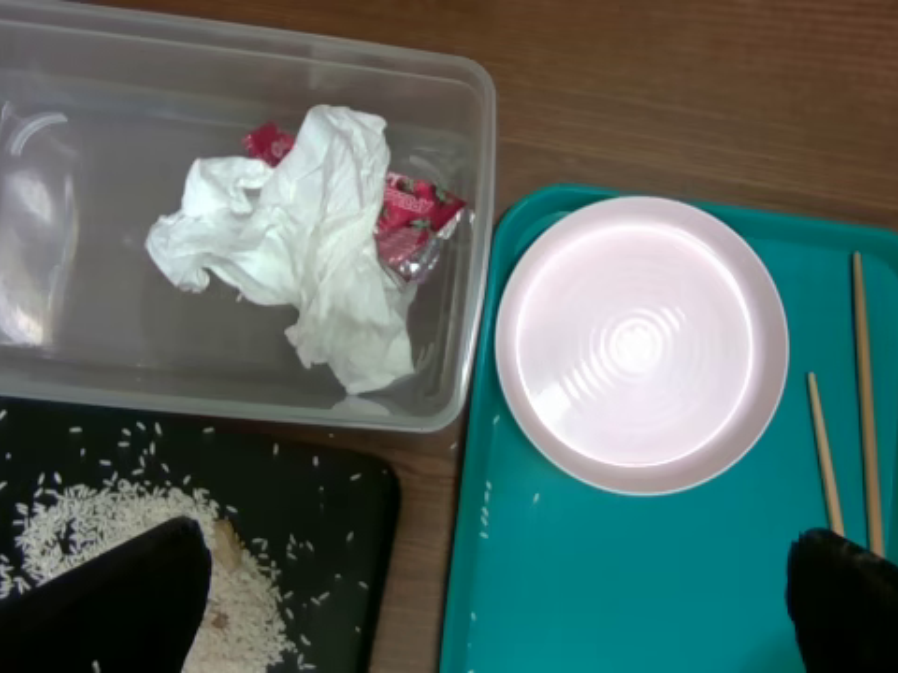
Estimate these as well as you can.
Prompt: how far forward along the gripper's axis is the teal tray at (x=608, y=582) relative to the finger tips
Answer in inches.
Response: 8.2 inches

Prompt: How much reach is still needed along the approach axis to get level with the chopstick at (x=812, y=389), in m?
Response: 0.277 meters

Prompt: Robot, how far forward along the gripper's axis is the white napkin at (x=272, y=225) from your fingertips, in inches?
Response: 10.5 inches

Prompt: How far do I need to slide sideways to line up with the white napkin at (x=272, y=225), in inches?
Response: Left 5.1 inches

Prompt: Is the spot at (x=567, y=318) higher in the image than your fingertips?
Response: Yes

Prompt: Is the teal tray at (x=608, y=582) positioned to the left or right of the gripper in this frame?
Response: Right

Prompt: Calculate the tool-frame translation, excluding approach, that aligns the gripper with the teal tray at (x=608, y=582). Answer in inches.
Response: Right 2.7 inches, then down 9.4 inches

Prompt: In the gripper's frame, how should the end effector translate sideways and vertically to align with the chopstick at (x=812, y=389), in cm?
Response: Right 20.8 centimeters, then down 13.6 centimeters

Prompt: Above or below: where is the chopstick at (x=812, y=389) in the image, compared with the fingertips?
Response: Above

